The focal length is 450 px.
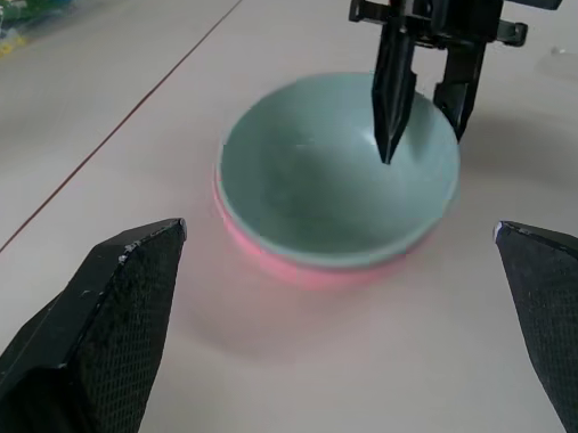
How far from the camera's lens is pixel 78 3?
0.433 metres

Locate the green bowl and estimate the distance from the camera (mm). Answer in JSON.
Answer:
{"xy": [332, 170], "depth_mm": 276}

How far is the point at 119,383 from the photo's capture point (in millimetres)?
68

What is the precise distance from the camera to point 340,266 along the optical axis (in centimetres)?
20.5

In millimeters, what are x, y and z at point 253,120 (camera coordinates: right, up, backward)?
(-20, 55, -256)

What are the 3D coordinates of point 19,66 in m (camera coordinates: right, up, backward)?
(-0.228, 0.128, -0.377)

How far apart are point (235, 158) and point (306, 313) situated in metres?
0.091

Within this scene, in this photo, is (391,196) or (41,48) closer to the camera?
(391,196)

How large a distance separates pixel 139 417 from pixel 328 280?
155 mm

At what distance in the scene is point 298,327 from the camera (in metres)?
0.232

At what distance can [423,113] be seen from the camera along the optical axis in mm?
244

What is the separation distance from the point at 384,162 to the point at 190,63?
227 millimetres

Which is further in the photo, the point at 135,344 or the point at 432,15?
the point at 432,15

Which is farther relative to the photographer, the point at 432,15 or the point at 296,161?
the point at 296,161

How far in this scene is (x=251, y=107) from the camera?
25.3 centimetres

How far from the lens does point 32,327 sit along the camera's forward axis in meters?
0.064

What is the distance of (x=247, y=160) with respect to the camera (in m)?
0.256

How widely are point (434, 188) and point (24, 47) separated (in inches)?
14.79
